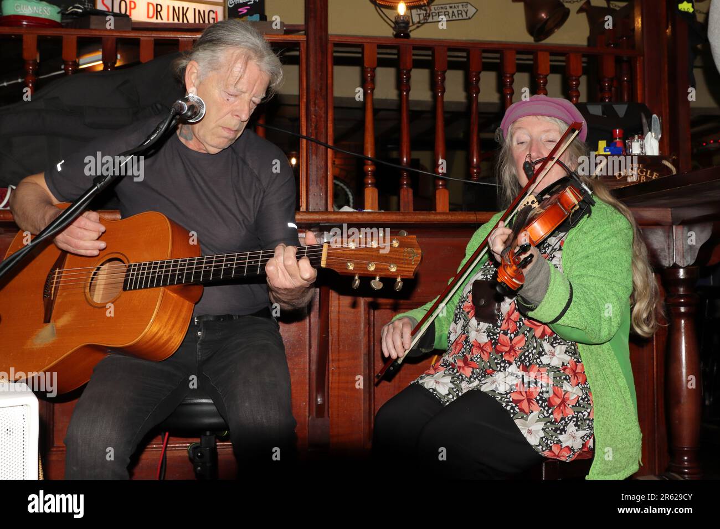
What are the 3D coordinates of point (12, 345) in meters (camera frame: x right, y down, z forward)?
(-0.99, 0.23, 1.73)

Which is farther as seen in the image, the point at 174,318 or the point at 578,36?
the point at 578,36

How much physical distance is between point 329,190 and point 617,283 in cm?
122

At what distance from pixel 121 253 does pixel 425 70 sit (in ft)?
14.1

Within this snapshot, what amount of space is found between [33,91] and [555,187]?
1970mm

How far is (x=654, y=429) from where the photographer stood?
2.33 metres

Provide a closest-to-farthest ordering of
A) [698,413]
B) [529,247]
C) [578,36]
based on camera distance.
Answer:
[529,247], [698,413], [578,36]

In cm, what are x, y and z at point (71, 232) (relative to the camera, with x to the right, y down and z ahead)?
(-82, -9, 173)

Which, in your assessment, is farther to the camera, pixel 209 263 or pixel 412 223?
pixel 412 223

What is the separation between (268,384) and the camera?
152cm

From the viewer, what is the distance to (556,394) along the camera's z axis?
139 cm

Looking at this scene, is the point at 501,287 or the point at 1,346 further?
the point at 1,346

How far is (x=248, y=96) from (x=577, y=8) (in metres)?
4.29

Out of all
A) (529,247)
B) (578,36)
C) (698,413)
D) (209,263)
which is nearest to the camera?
(529,247)

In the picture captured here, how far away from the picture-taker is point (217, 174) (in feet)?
5.99

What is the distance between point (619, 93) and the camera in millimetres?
2797

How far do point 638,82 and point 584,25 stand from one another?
3.03 meters

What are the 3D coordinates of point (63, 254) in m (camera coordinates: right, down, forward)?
(-0.89, -0.03, 1.82)

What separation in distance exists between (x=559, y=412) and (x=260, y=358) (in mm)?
748

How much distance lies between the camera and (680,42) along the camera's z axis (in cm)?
260

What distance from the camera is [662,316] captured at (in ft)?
6.07

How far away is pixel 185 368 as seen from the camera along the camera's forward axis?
1.66 m

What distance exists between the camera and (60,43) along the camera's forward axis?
3.64 metres
